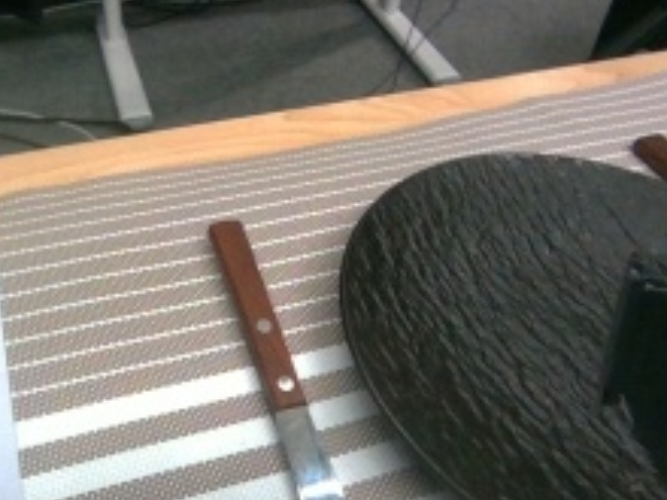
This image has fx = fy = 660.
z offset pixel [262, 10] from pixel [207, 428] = 160 centimetres
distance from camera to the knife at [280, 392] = 25 centimetres
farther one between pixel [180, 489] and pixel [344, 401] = pixel [344, 401]
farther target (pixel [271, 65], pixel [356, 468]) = pixel [271, 65]
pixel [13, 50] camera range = 157 centimetres
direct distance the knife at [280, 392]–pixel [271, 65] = 150 centimetres
